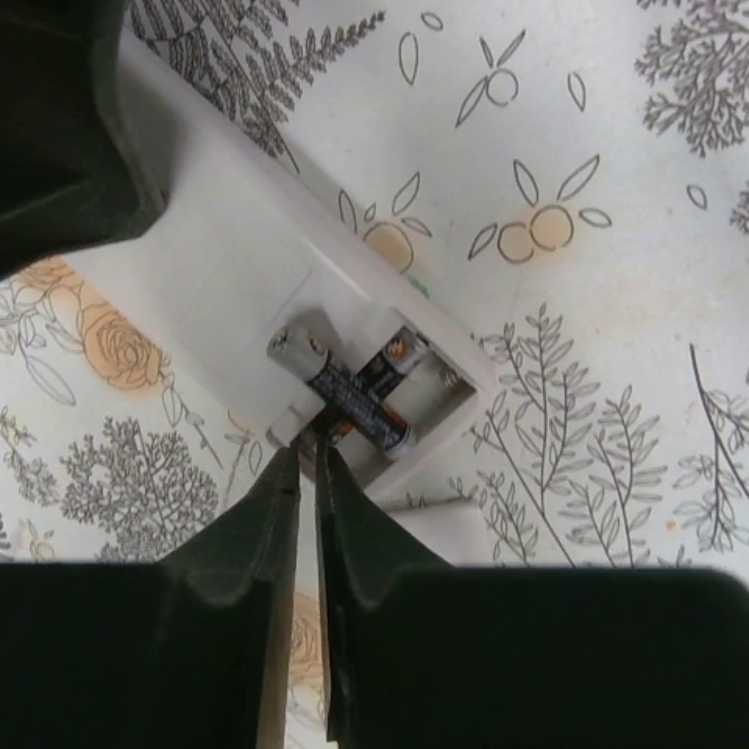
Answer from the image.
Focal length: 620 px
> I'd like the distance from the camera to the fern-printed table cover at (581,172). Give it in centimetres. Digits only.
12.9
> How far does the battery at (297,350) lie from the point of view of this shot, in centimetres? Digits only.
13.5
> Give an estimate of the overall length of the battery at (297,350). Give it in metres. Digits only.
0.042
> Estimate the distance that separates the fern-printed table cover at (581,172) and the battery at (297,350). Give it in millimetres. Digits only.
71
